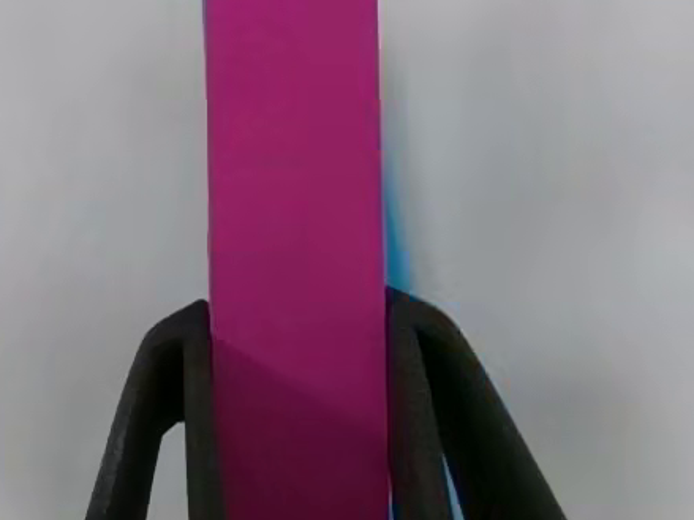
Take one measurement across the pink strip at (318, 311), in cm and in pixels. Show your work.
Physical size ~ 2.1 cm
Endpoints: (209, 314), (386, 310)
Size in the image = sqrt((386 - 209)**2 + (314 - 310)**2) = 177 px
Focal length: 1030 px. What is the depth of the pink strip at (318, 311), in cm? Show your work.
Distance = focal length * physical size / size in the image = 1030 * 2.1 / 177 = 12.2 cm
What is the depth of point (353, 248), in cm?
12.3
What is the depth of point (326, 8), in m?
0.12
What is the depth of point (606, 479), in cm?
18.4
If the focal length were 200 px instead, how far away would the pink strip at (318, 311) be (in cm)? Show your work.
Distance = focal length * physical size / size in the image = 200 * 2.1 / 177 = 2.4 cm
